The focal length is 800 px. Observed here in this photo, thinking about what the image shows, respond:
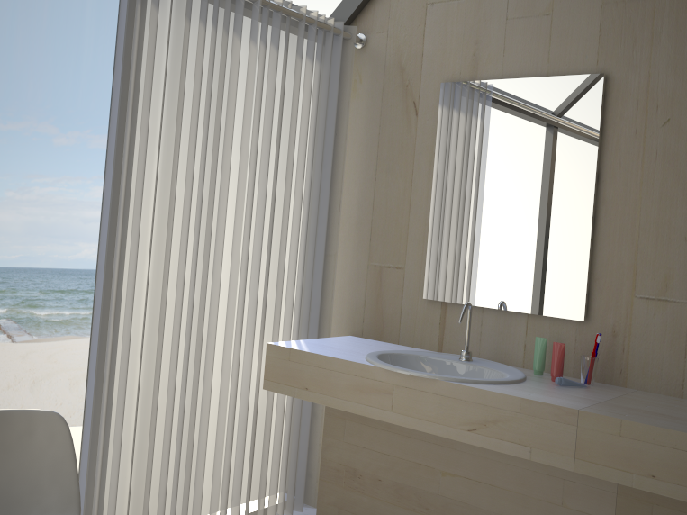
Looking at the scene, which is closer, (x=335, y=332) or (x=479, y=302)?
(x=479, y=302)

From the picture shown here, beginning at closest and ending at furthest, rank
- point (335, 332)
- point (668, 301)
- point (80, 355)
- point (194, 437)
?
point (668, 301)
point (194, 437)
point (335, 332)
point (80, 355)

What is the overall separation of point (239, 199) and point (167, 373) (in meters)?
0.68

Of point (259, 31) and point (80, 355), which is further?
point (80, 355)

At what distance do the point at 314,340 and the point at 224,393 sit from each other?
1.45ft

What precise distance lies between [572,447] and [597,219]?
87 centimetres

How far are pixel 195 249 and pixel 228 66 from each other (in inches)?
26.9

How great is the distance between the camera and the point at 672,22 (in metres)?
2.68

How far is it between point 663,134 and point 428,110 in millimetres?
928

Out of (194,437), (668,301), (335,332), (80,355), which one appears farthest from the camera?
(80,355)

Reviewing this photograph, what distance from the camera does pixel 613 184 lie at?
2792 millimetres

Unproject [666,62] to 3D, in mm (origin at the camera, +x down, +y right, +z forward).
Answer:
(-655, 1083, 2692)

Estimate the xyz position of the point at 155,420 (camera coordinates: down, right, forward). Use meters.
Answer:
(0.55, -0.64, 2.70)

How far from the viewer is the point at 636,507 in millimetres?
2601

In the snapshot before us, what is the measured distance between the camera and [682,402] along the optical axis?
257cm

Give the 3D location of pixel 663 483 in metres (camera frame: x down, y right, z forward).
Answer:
(0.60, 0.84, 2.17)

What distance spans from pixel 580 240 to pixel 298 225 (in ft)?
3.55

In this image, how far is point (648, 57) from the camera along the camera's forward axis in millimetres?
2727

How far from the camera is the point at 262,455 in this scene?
3189 mm

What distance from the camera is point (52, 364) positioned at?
1263 cm

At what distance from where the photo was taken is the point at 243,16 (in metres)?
2.91

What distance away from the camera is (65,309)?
1266cm

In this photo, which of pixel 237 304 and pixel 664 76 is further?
pixel 237 304
